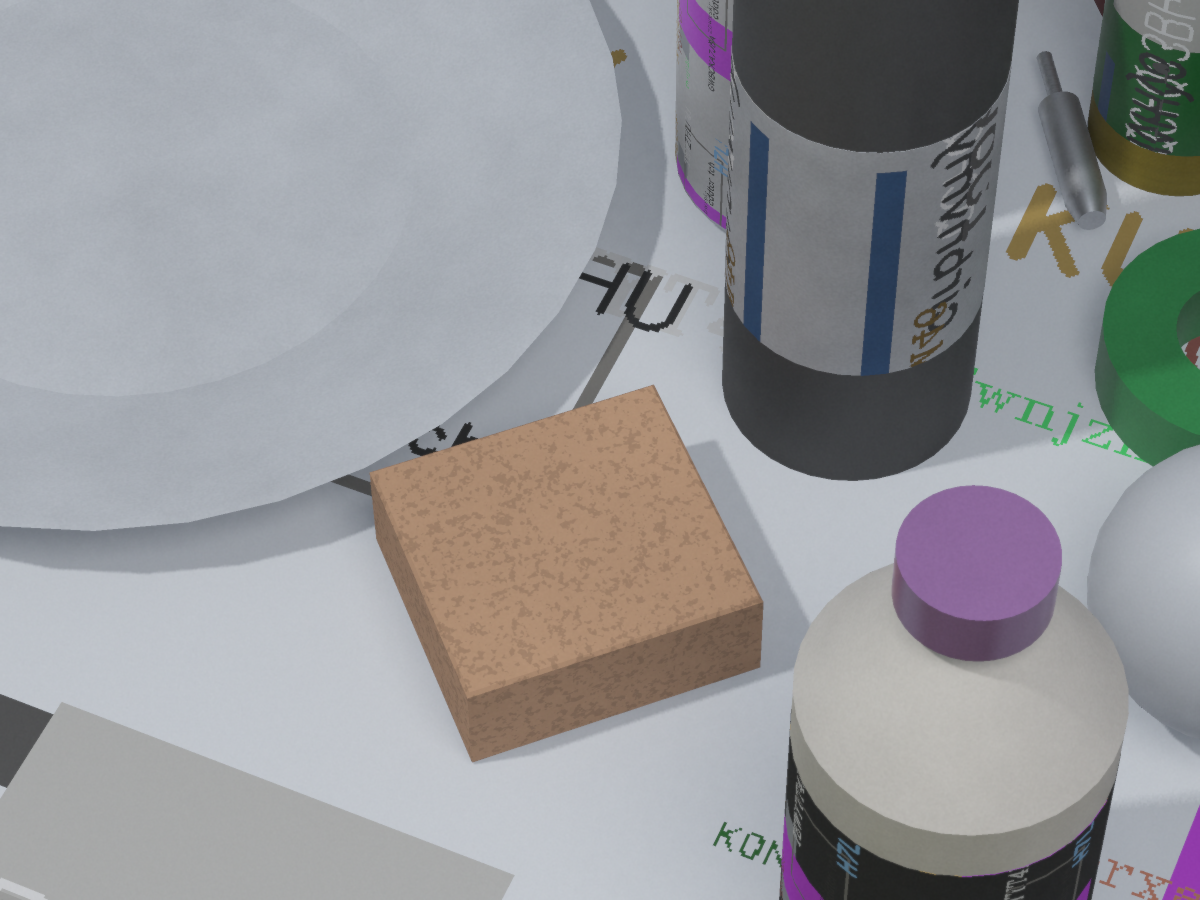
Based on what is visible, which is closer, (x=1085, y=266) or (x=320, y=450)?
(x=320, y=450)

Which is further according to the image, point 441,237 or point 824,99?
point 441,237

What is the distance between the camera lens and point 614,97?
34.54 inches

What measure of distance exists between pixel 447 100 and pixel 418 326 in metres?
0.08

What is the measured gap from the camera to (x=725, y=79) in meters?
0.83

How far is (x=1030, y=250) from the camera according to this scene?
0.87 meters

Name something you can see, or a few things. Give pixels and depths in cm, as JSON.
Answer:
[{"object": "plug", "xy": [1071, 150], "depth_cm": 87.9}]

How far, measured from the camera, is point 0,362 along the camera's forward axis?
85.0cm

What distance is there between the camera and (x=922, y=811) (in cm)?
65.2

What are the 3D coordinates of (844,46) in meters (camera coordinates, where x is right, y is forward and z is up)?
(0.050, 0.718, 0.082)

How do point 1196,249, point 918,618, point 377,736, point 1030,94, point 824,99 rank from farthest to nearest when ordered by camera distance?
1. point 1030,94
2. point 1196,249
3. point 377,736
4. point 824,99
5. point 918,618

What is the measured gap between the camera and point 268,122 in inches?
35.27

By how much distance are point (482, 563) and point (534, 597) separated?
0.01 metres

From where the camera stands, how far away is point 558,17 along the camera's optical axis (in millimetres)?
897

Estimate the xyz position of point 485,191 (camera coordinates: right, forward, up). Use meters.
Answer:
(-0.028, 0.873, 0.064)

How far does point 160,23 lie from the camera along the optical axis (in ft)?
3.01

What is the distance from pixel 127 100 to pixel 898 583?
33.7cm

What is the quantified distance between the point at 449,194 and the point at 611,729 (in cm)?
15.8
